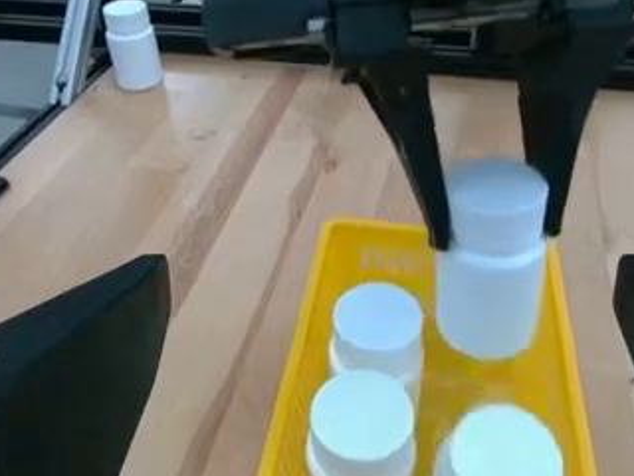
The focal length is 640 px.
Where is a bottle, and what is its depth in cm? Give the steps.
Pixel: (361, 445)
Opposite edges: (308, 439), (415, 451)
Span in pixels = √((415 − 308)² + (451 − 439)²) = 108 px
True span ≈ 3.6 cm
Depth = focal length × true span ÷ span in pixels = 640 × 3.6 ÷ 108 = 21.3 cm
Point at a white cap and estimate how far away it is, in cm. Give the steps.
Pixel: (498, 467)
Opposite edges: (436, 464), (561, 464)
Span in pixels = 561 − 436 = 125 px
True span ≈ 4.0 cm
Depth = focal length × true span ÷ span in pixels = 640 × 4.0 ÷ 125 = 20.5 cm
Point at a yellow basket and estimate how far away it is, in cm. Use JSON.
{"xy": [371, 248], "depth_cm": 32.0}
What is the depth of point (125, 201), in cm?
43.4
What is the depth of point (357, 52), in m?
0.199
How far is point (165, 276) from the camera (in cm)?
10.7
